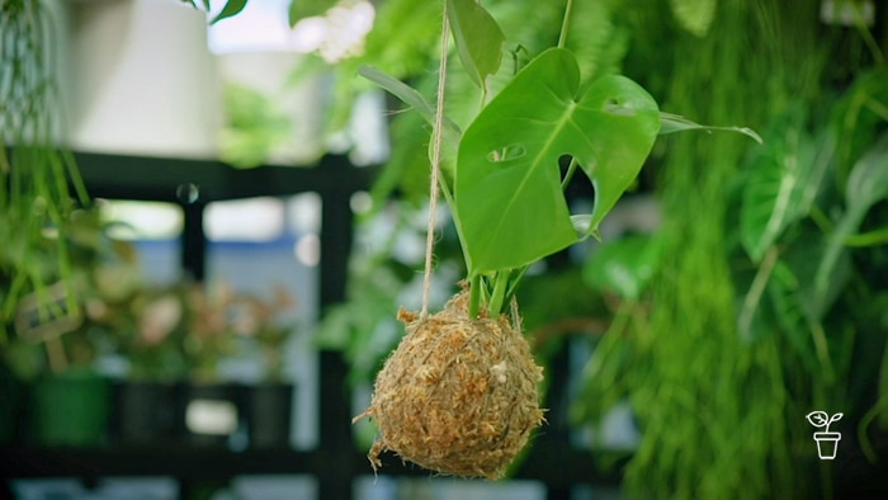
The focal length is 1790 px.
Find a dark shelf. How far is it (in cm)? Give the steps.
Position in the image: (212, 178)
Edge pixels: (80, 173), (372, 178)
Apparent span = √((372 − 80)² + (178 − 173)²) = 292 px
True span ≈ 47.8 cm
Depth = focal length × true span / apparent span = 1790 × 47.8 / 292 = 293.0 cm
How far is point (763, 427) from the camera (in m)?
2.458
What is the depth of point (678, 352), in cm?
252.3
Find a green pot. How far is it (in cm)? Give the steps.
Position in the image: (70, 409)
Edge pixels: (32, 433), (109, 383)
Apparent span = √((109 − 32)² + (433 − 383)²) = 92 px
True span ≈ 14.3 cm
Depth = focal length × true span / apparent span = 1790 × 14.3 / 92 = 278.2 cm
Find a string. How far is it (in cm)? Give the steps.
Position in the image: (435, 168)
Edge pixels: (423, 317), (445, 3)
Apparent span = √((445 − 423)² + (317 − 3)²) = 315 px
True span ≈ 23.0 cm
Depth = focal length × true span / apparent span = 1790 × 23.0 / 315 = 130.7 cm
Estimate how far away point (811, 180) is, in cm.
220.5
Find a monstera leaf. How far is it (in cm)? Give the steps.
Position in the image: (533, 155)
Edge pixels: (464, 246), (622, 76)
Apparent span = √((622 − 464)² + (246 − 76)²) = 232 px
True span ≈ 16.1 cm
Depth = focal length × true span / apparent span = 1790 × 16.1 / 232 = 124.2 cm
